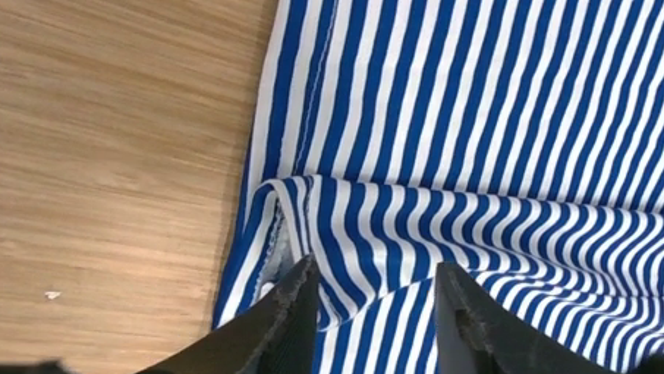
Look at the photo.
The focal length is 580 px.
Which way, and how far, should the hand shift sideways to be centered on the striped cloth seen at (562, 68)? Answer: right by 2.6in
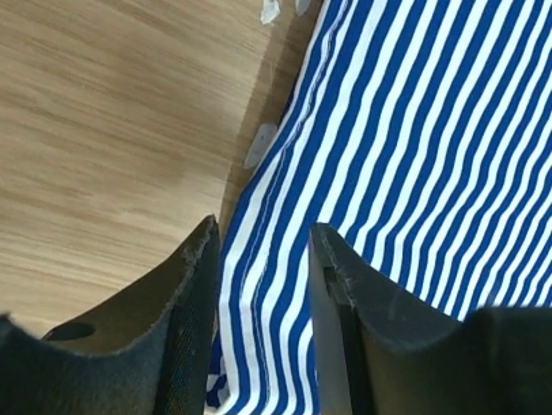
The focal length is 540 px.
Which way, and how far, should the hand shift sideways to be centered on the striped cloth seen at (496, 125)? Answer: right by 3.4in
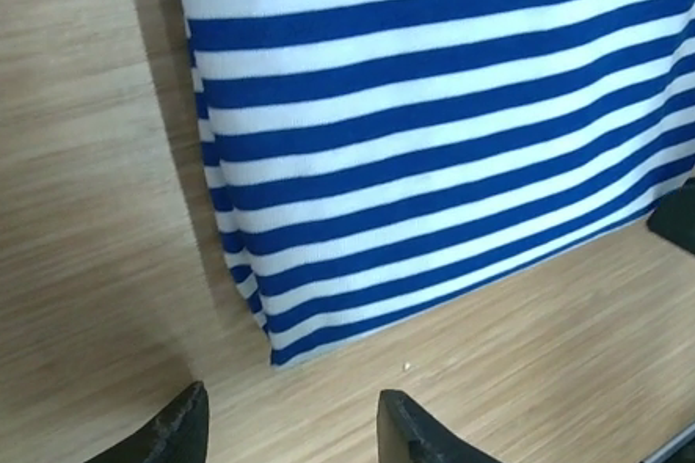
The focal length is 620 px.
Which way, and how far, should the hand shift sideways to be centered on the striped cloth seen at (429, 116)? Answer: right by 1.1in
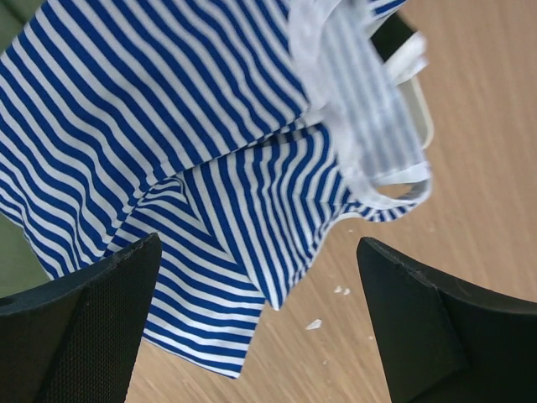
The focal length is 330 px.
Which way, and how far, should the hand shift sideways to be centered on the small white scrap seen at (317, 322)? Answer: right by 2.0in
